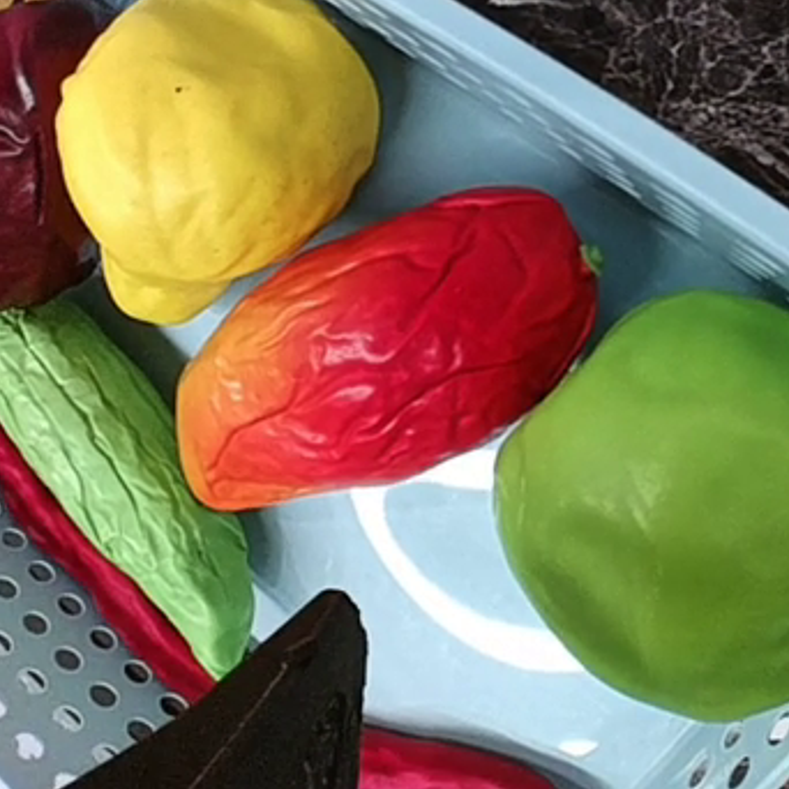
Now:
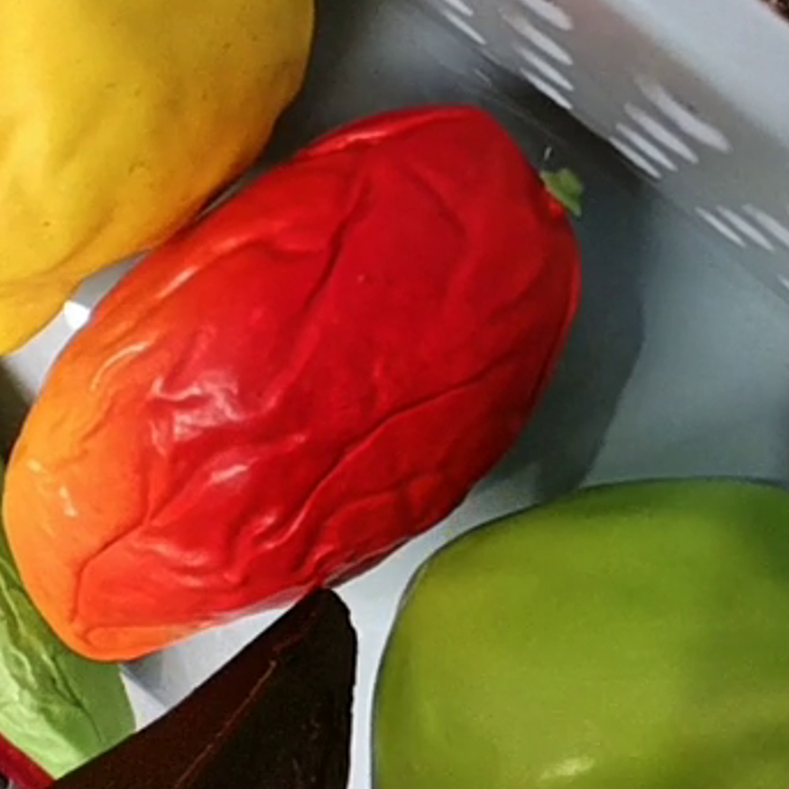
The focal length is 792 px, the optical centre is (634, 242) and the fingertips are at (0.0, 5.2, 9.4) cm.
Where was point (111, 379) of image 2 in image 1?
[291, 318]
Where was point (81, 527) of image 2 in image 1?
[242, 406]
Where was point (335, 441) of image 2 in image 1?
[422, 383]
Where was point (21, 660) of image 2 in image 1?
[179, 531]
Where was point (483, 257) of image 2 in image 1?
[534, 291]
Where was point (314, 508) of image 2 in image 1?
[400, 421]
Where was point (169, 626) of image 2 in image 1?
[279, 485]
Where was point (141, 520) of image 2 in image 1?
[287, 408]
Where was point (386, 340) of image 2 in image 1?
[465, 329]
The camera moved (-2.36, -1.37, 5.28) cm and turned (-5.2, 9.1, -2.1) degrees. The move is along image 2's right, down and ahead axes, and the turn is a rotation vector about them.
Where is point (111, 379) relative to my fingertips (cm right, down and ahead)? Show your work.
In image 1: (291, 318)
Lens distortion: too large to triangulate
Depth by eye: about 7.8 cm
Right of the camera: about -6.1 cm
Down from the camera: about 1.6 cm
Offset = (right, down, depth) - fingertips = (-6.1, 1.6, 7.8) - (0.0, 5.2, 9.4) = (-6.1, -3.6, -1.6) cm
Would closing now pinch that exact spot? no
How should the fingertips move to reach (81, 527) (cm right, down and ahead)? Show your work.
In image 1: (242, 406)
Lens distortion: too large to triangulate
Depth by eye: about 7.9 cm
Right of the camera: about -7.0 cm
Down from the camera: about 3.6 cm
Offset = (right, down, depth) - fingertips = (-7.0, 3.6, 7.9) - (0.0, 5.2, 9.4) = (-7.0, -1.6, -1.5) cm
Would closing now pinch that exact spot? no
